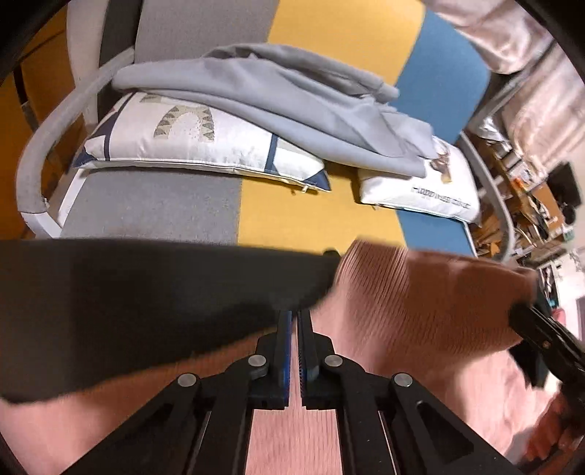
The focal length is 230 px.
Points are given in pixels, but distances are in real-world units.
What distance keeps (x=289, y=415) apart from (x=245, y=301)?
0.279 ft

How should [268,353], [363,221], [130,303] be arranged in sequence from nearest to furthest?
[268,353]
[130,303]
[363,221]

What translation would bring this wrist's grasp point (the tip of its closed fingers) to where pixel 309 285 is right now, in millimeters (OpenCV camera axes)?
(15, -11, 46)

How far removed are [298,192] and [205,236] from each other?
0.214 metres

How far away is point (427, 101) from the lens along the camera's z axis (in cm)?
49.7

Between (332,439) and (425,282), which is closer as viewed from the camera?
(332,439)

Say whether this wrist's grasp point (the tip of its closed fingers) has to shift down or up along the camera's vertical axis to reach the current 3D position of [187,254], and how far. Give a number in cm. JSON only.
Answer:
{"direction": "up", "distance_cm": 3.6}

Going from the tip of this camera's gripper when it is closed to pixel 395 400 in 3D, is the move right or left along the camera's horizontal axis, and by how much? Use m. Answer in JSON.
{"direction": "right", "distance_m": 0.032}

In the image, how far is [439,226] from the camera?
57.4cm

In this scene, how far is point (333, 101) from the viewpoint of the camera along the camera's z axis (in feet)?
1.325

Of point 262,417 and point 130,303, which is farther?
point 130,303

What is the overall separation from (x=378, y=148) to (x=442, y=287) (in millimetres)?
381

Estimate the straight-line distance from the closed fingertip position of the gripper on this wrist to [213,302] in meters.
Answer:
0.059

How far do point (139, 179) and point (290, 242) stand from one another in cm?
34.0

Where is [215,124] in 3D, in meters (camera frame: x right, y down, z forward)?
(-0.134, -0.233, 0.334)

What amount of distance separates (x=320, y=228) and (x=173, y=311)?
1.135 feet

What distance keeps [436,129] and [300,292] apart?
32.20 inches

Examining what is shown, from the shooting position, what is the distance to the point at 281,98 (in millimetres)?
352

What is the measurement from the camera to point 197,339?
0.138 metres

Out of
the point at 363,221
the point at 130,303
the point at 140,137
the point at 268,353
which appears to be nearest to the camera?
the point at 268,353

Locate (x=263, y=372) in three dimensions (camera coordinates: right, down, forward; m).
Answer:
(-0.010, 0.041, 0.072)

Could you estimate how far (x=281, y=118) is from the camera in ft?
1.194

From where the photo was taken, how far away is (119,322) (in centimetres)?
12.3

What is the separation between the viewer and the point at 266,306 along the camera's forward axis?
6.35 inches

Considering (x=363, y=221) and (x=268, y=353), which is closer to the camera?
(x=268, y=353)

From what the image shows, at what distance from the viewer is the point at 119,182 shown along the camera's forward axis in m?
0.351

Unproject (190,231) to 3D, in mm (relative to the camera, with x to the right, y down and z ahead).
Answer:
(-177, -43, 366)
